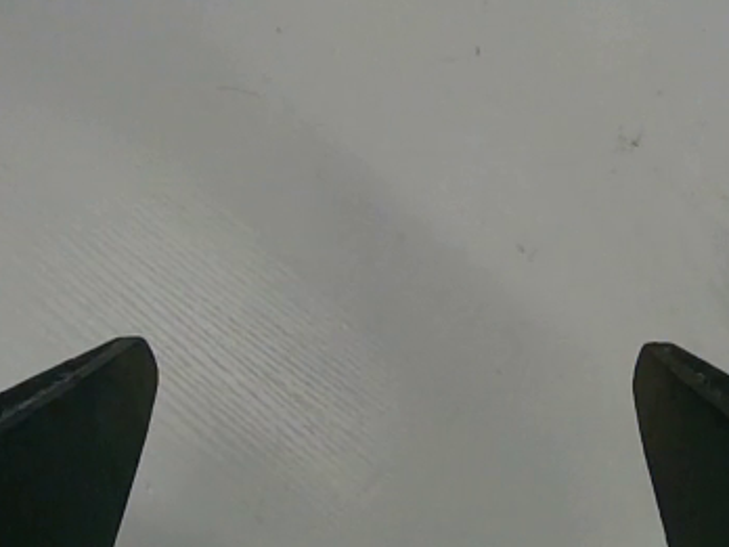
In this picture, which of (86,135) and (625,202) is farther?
(625,202)

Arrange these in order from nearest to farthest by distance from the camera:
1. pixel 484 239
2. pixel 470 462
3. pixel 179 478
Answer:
pixel 179 478, pixel 470 462, pixel 484 239

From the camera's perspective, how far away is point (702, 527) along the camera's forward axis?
0.113 m

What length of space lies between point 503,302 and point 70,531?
0.904 ft

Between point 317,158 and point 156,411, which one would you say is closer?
point 156,411

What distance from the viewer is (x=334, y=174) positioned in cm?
36.6

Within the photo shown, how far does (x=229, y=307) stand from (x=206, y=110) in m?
0.086

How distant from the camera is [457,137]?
0.385 meters

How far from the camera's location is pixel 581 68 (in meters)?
0.411

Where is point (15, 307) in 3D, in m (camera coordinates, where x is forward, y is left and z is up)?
(0.323, 0.133, -0.013)

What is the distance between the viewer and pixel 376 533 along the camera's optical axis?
338 millimetres

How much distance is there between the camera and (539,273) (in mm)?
382

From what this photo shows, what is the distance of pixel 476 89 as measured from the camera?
1.289 feet

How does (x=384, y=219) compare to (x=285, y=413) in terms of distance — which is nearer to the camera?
(x=285, y=413)

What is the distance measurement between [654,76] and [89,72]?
0.279 metres

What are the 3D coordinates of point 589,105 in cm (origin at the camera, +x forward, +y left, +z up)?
(40.8, -11.5, 8.5)

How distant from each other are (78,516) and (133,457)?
2.3 cm

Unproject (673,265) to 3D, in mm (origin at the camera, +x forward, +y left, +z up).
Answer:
(402, -156, 4)

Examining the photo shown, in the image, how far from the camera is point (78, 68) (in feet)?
1.139

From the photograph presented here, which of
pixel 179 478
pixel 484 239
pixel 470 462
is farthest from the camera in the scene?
pixel 484 239

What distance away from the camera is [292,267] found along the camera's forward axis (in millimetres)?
353

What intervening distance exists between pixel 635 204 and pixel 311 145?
0.166m

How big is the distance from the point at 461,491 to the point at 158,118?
20.4 cm
